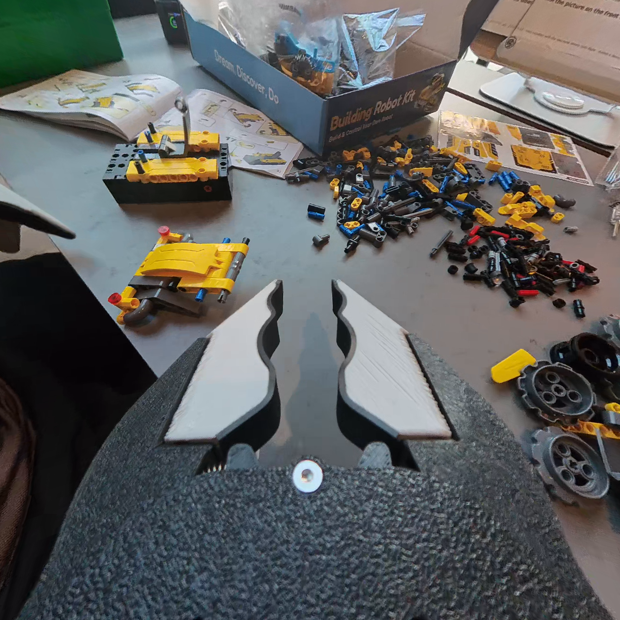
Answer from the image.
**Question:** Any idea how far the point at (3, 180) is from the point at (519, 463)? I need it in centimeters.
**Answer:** 76.5 centimeters

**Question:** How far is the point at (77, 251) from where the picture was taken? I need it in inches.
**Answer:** 8.4 inches

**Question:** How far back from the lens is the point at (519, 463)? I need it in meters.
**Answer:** 0.058 meters

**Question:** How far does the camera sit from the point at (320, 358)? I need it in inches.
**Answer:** 7.1 inches

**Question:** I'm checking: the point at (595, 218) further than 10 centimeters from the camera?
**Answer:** yes

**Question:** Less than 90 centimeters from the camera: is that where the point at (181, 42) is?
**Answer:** yes

